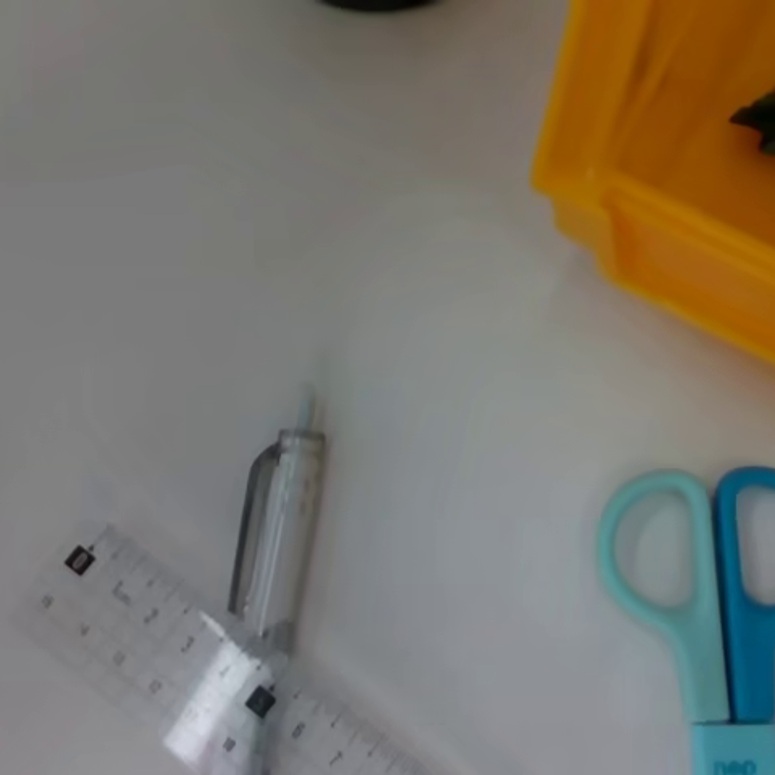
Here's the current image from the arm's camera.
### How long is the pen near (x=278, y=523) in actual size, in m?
~0.048 m

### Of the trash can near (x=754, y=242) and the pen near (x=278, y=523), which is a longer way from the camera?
the pen

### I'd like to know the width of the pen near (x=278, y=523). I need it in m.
~0.017 m

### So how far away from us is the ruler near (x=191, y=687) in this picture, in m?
~0.217 m

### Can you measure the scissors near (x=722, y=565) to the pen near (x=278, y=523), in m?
~0.101 m

